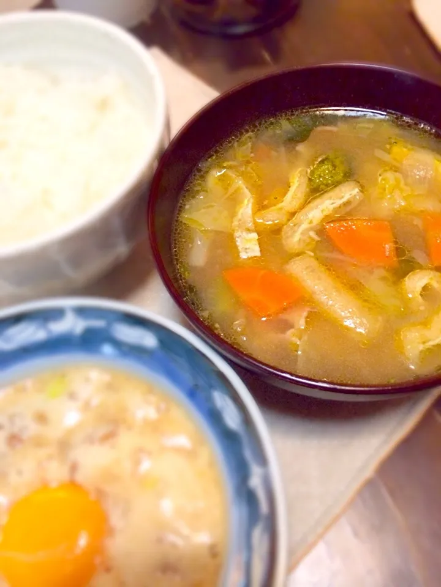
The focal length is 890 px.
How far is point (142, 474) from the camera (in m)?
0.285
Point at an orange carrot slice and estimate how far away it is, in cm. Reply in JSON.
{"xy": [263, 289], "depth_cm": 31.9}
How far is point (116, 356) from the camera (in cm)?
30.0
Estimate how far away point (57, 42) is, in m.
0.345
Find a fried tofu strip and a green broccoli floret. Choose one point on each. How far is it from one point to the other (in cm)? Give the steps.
Fried tofu strip: at (334, 298), depth ≈ 31.7 cm
Green broccoli floret: at (329, 172), depth ≈ 34.7 cm
Difference in the image plane ≈ 4.9 cm
Depth difference = 34.7 - 31.7 = 3.0 cm
Straight-line distance = √(difference in the image plane² + depth difference²) = √(4.9² + 3.0²) = 5.7 cm
